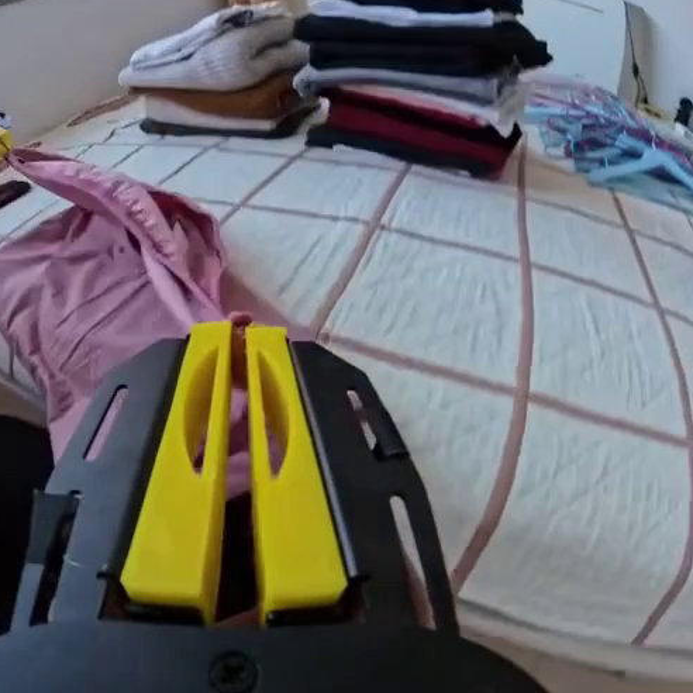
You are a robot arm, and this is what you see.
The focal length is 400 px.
Of the spot at (211,148) and the spot at (102,361), the camera is farther from the spot at (211,148).
The depth of the spot at (533,211) is 21.9 inches.
From the camera's viewpoint, the closer of the spot at (493,219) and the spot at (273,111) is the spot at (493,219).
Of the spot at (571,220) and the spot at (186,68), the camera is farther from the spot at (186,68).
Taking depth into account, the spot at (493,219) and the spot at (571,220) are 5.5 inches apart.
Straight-line distance, the spot at (102,361) to the spot at (186,68): 25.2 inches.
The Euclidean distance from the spot at (211,148) to the spot at (273,111) measures 5.5 inches.
